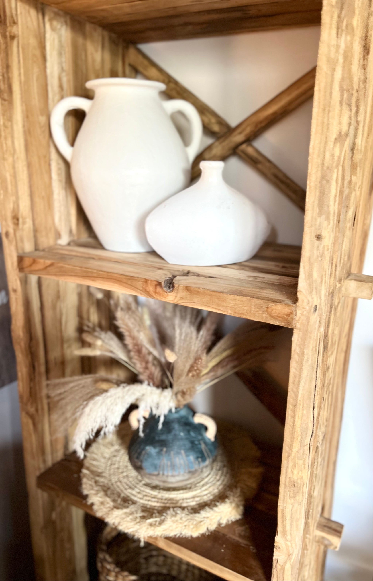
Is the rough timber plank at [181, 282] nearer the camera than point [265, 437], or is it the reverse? The rough timber plank at [181, 282].
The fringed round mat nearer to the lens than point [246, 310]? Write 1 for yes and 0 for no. 0
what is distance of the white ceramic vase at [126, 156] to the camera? About 112 centimeters.
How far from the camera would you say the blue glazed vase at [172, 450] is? About 124 centimeters.
